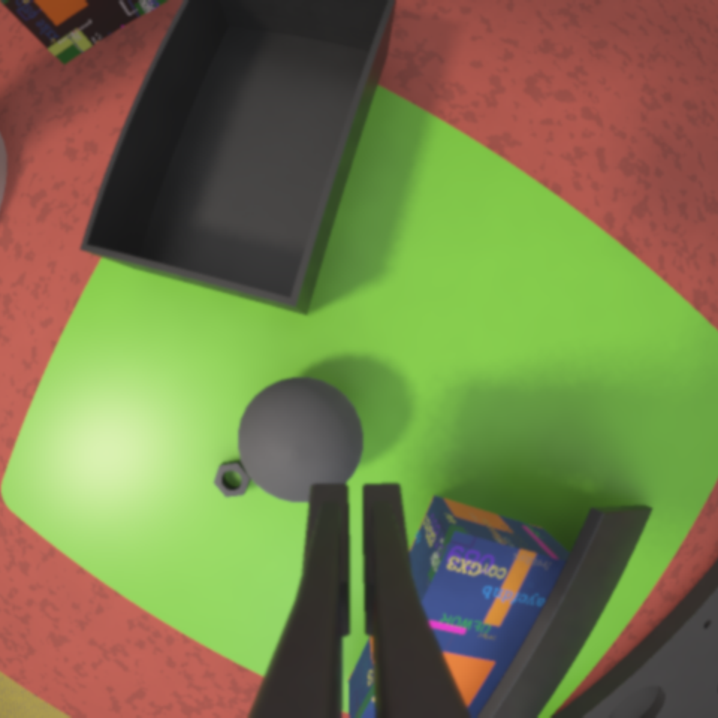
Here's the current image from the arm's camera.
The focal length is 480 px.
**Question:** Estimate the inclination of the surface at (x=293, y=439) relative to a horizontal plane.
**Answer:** approx. 11°

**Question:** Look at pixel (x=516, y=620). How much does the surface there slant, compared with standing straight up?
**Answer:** approx. 90°

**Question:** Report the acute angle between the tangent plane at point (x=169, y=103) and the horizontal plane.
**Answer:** approx. 90°

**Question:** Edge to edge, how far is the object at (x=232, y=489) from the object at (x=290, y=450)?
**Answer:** approx. 1 cm

